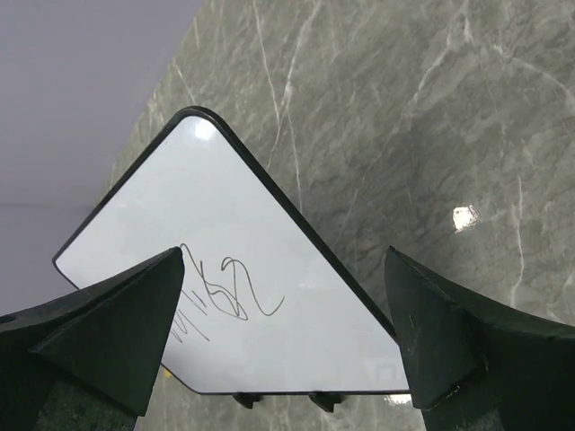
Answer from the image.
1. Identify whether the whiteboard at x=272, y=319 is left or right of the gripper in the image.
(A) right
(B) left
B
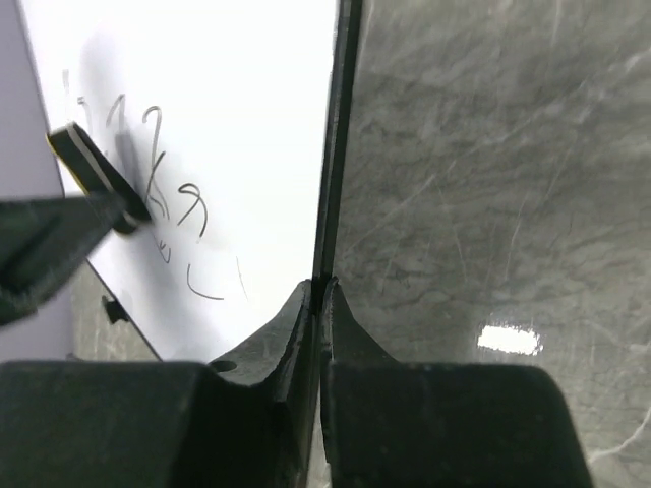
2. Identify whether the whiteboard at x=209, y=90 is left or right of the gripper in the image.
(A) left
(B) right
A
